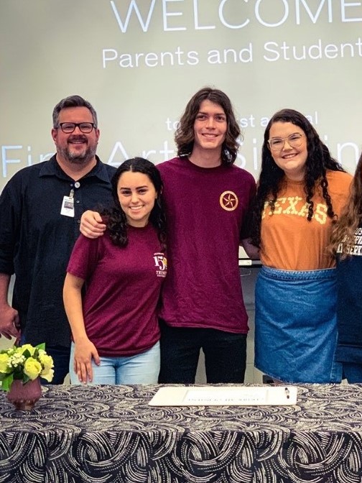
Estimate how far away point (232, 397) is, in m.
1.669
